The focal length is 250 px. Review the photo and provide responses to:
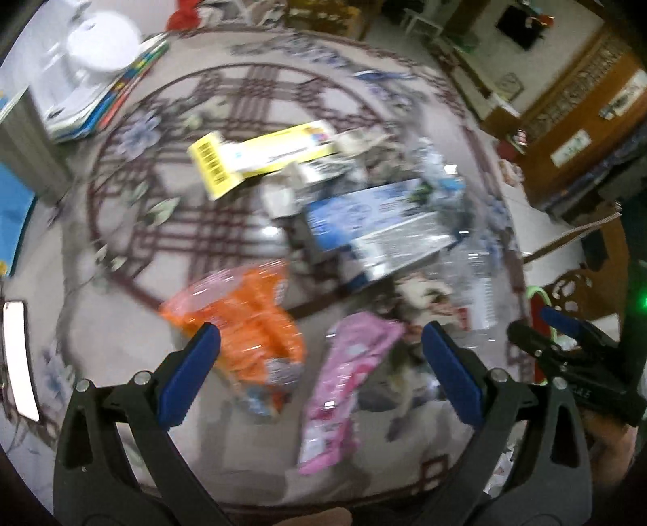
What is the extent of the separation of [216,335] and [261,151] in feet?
0.556

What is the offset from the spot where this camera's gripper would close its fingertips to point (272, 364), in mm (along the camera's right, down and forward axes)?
(-32, 37, 19)

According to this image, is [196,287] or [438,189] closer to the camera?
[196,287]

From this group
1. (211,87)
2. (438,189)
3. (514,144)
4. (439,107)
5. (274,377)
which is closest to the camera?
(274,377)

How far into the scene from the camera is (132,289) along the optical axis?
0.617ft

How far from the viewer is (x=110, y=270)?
18.6 cm

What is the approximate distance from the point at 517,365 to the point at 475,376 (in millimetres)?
327

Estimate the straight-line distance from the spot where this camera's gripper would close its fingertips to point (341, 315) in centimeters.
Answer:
10.3

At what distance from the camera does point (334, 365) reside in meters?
0.181

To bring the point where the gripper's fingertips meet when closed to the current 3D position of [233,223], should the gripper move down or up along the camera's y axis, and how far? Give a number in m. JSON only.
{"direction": "up", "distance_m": 0.064}

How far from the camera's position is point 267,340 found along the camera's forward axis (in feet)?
0.527

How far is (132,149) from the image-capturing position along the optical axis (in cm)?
23.4

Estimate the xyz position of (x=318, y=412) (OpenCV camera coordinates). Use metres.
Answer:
(-0.002, 0.121, 0.163)

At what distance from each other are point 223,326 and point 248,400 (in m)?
0.061

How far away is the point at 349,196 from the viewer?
9.07 inches

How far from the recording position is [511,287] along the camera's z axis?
11.75 inches

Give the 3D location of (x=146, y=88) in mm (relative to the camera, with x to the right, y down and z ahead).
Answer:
(-298, -281, 273)

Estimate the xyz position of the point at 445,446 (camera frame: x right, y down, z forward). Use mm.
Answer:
(145, 225, 199)

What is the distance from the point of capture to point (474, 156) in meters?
0.385

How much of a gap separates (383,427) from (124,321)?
0.272 meters

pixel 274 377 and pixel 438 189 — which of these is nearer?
pixel 274 377

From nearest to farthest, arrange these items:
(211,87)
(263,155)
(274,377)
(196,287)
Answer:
(274,377) → (196,287) → (263,155) → (211,87)

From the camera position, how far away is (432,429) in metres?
0.205

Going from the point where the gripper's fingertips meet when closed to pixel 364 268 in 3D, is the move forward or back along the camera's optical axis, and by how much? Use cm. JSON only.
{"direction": "forward", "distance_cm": 6.1}

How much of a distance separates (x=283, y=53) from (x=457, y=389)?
550 mm

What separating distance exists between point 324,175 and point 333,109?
19.9 centimetres

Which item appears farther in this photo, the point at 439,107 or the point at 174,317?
the point at 439,107
